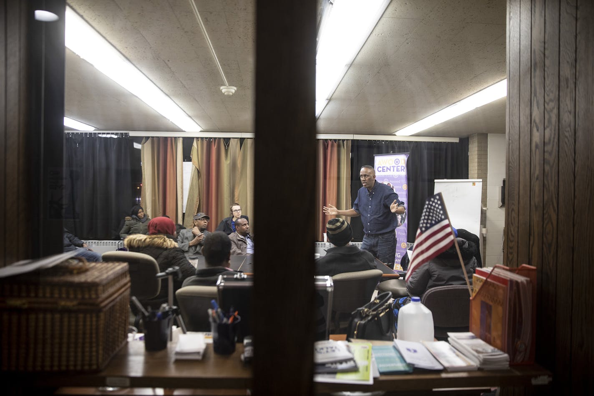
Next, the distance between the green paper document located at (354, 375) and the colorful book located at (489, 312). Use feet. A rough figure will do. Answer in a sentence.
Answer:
The segment joining the green paper document located at (354, 375) and the colorful book located at (489, 312) has a length of 2ft.
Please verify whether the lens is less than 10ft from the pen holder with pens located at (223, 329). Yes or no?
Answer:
Yes.
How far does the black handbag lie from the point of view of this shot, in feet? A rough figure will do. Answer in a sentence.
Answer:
The distance from the camera to the black handbag is 6ft.
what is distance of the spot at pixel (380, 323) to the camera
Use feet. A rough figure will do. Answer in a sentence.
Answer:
The distance between the camera and the spot at pixel (380, 323) comes out to 6ft.
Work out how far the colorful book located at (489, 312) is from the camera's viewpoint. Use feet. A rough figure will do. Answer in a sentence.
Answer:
Looking through the camera, the colorful book located at (489, 312) is about 6ft away.
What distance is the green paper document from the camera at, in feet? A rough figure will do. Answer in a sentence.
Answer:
The green paper document lies at roughly 5ft from the camera.
